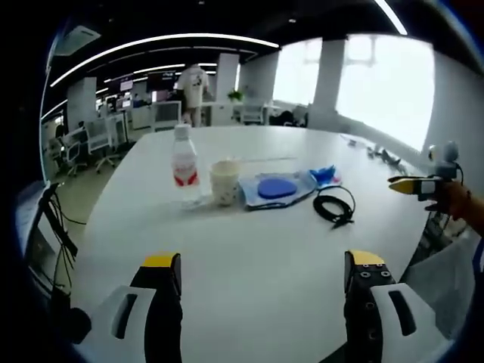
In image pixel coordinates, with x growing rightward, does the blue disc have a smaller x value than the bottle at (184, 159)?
No
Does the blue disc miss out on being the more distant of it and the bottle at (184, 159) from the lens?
No
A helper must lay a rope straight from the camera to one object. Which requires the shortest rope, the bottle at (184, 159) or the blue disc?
The bottle
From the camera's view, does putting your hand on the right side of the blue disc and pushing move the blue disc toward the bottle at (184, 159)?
Yes
